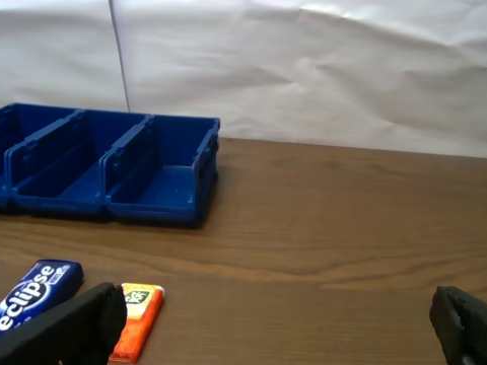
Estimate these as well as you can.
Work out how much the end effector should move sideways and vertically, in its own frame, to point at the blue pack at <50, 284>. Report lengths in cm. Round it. left 19cm; down 12cm
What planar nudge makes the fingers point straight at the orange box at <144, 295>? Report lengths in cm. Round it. left 12cm; down 14cm
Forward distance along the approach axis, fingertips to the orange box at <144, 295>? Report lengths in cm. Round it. 12cm
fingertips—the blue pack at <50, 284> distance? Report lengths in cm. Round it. 26cm
